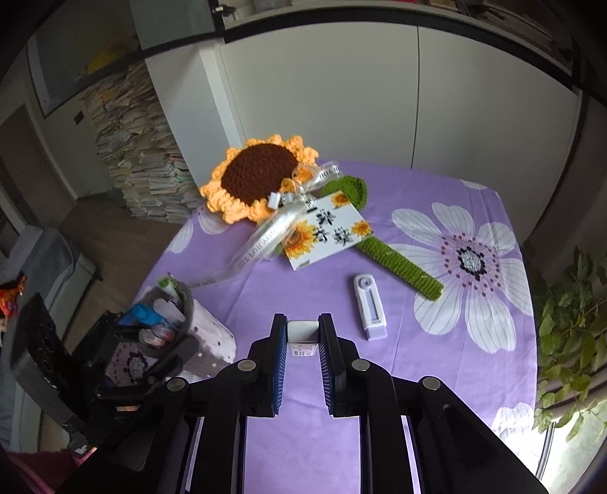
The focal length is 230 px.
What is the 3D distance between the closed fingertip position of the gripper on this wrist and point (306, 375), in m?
0.12

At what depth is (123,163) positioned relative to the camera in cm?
97.5

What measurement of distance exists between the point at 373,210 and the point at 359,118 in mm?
349

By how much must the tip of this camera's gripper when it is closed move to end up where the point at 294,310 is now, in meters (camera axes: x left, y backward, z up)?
(0.009, -0.132, -0.021)

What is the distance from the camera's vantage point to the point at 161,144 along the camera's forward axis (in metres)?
0.79

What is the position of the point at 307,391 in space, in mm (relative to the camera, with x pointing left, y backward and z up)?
(-5, -203, -128)

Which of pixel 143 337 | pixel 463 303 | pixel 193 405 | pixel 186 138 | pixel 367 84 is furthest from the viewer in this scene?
pixel 186 138

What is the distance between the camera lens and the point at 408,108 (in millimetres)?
450

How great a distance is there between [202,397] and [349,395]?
0.05 meters

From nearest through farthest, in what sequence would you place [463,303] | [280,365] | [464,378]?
[280,365] < [464,378] < [463,303]

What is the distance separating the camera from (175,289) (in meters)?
0.16

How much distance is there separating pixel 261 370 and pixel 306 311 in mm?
182

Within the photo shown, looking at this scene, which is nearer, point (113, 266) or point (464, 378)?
point (464, 378)

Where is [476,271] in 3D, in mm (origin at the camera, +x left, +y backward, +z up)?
(-233, -249, -16)

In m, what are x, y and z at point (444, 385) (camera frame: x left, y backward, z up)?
(-0.049, -0.061, -0.044)

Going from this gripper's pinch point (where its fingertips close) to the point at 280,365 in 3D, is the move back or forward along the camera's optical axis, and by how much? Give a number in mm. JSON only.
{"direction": "back", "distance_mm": 45}

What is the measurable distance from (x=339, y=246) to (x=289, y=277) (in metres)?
0.07

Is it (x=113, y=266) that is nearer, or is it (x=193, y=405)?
(x=193, y=405)

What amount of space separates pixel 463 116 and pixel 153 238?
5.048 feet

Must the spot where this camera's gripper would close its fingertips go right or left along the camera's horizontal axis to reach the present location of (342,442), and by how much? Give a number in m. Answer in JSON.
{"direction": "right", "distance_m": 0.037}

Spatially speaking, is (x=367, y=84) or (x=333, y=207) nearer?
(x=333, y=207)

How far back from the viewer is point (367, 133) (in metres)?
0.55

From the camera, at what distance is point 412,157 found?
55.9 centimetres

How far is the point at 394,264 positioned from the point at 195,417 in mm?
247

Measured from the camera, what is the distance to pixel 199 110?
54.5 centimetres

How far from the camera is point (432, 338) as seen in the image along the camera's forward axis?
0.21m

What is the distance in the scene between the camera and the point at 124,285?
100.2 cm
